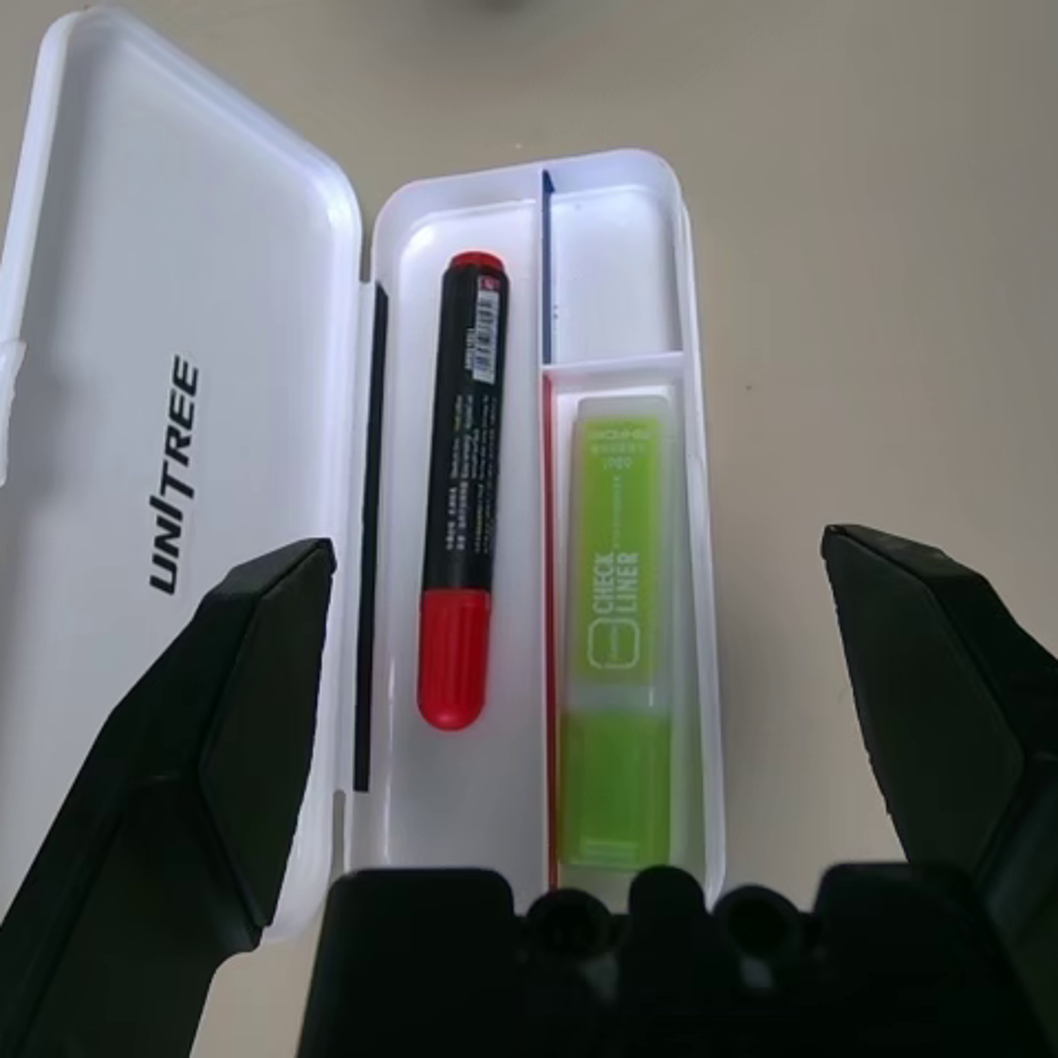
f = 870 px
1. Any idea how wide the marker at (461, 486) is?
17 millimeters
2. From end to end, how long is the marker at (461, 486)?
126 millimeters
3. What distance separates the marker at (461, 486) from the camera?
218 millimeters
